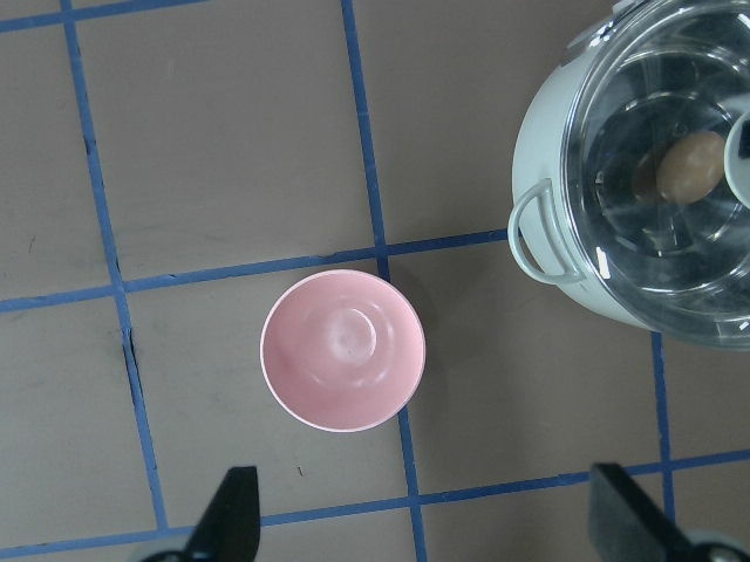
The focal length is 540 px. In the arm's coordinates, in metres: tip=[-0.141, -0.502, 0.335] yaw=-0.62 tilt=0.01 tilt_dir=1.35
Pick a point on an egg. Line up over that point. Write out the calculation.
Egg: at (691, 169)
Going straight down, the gripper lands at: (394, 317)
Error right in the image ≈ 0.223 m
Error up in the image ≈ 0.118 m
Image right, in the arm's axes = (cos(yaw), sin(yaw)) = (cos(-0.62), sin(-0.62)) = (0.814, -0.581)
Image up, in the arm's axes = (-sin(yaw), cos(yaw)) = (0.581, 0.814)
Move = error right × image right + error up × image up = 0.223 × (0.814, -0.581) + 0.118 × (0.581, 0.814) = (0.250, -0.034) m
Goal = tip + move = (-0.141, -0.502) + (0.250, -0.034) = (0.109, -0.536) m
Distance to move = √(0.250² + (-0.034)²) = 0.252 m
Already lined up (within 0.02 m)? 0.252 ≥ 0.02, so no
